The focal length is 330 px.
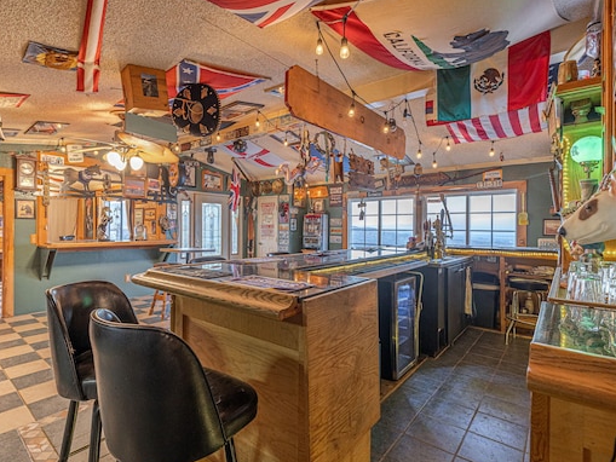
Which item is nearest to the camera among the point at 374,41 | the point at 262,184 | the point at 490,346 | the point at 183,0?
the point at 183,0

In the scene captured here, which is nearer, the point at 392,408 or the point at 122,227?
the point at 392,408

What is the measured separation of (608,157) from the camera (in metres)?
1.84

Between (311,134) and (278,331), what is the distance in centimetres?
498

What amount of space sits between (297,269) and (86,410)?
191 centimetres

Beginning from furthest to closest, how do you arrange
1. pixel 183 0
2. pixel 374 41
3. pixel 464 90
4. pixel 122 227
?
pixel 122 227, pixel 464 90, pixel 374 41, pixel 183 0

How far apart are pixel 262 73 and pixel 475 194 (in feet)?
15.7

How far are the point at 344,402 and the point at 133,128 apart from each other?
364 cm

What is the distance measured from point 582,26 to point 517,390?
9.66ft

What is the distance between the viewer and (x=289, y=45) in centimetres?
272

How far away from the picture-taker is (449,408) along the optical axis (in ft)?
8.12

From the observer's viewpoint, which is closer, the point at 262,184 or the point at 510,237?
the point at 510,237

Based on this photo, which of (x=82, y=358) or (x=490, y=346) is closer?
(x=82, y=358)

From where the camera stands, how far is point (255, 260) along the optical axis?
2460mm

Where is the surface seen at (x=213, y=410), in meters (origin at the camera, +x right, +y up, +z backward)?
(-0.28, -0.53, -0.95)

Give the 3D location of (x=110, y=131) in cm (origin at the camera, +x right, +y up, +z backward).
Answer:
(-300, 151, -474)

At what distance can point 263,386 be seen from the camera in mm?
1472

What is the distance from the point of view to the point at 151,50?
2524 millimetres

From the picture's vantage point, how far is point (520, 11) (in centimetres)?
217

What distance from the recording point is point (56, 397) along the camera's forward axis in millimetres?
2426

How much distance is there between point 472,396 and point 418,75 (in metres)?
2.96

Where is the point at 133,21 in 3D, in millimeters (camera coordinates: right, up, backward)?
(-1206, 1450, -2157)

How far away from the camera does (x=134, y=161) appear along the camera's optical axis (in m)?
4.32
